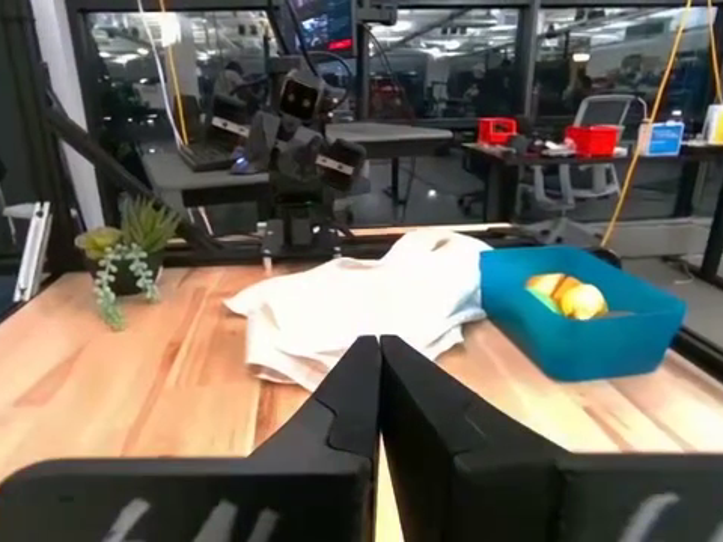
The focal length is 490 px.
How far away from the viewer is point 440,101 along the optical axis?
3.775 m

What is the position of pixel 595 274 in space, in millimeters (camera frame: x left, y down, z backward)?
(-261, 4, -557)

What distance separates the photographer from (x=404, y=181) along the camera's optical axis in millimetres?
3947

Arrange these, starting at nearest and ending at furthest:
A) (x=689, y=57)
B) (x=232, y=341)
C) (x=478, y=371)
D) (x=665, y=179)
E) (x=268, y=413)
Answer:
(x=268, y=413), (x=478, y=371), (x=232, y=341), (x=689, y=57), (x=665, y=179)

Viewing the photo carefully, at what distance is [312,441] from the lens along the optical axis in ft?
0.200

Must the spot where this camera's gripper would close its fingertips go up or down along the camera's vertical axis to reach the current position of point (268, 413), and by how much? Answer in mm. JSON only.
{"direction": "down", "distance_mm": 100}

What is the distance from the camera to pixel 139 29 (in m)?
3.317

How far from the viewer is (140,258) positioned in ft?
1.964

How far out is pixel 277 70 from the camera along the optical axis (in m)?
0.590

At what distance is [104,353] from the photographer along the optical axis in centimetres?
48.8

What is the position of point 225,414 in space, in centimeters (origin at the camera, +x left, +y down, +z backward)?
(11.3, 11.9, -39.8)

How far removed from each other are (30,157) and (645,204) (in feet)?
15.491

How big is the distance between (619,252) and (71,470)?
13.068 feet

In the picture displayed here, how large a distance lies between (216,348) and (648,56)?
4277mm

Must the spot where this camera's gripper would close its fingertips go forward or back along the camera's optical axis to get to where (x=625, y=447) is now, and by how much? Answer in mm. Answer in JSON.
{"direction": "forward", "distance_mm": 257}

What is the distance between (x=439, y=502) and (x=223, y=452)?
33.0 centimetres

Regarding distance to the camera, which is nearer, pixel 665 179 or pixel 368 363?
pixel 368 363

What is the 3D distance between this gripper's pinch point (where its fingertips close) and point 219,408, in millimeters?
335

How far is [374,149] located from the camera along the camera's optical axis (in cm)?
127.1

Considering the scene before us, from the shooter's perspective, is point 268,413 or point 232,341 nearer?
point 268,413

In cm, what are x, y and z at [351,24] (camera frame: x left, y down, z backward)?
(2.7, -62.7, -123.7)

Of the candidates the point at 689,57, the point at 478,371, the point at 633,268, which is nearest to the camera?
the point at 478,371

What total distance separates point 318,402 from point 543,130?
9.947 ft

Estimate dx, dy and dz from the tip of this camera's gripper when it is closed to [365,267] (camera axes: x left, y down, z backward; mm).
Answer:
(1, -24, -597)

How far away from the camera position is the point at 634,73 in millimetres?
3742

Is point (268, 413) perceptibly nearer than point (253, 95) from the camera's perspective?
Yes

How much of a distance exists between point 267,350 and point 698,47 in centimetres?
434.1
